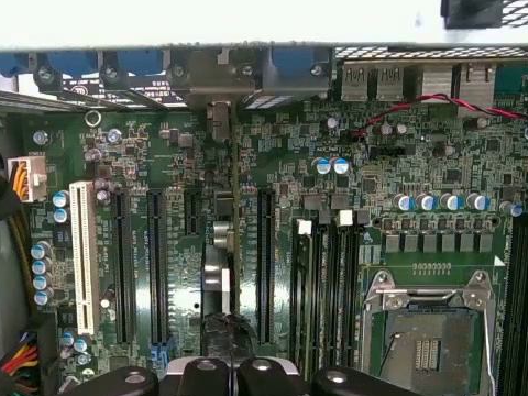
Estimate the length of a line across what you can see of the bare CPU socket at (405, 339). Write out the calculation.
Actual size: about 7.2 cm
Edge pixels: (360, 339), (484, 339)
Apparent size = 484 - 360 = 124 px
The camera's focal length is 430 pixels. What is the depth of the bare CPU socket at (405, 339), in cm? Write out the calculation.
Depth = focal length * actual size / apparent size = 430 * 7.2 / 124 = 25.0 cm
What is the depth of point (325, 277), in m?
0.248
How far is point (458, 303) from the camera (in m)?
0.248
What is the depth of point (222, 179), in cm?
24.3
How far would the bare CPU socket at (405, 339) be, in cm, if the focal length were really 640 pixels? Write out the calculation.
Depth = focal length * actual size / apparent size = 640 * 7.2 / 124 = 37.2 cm
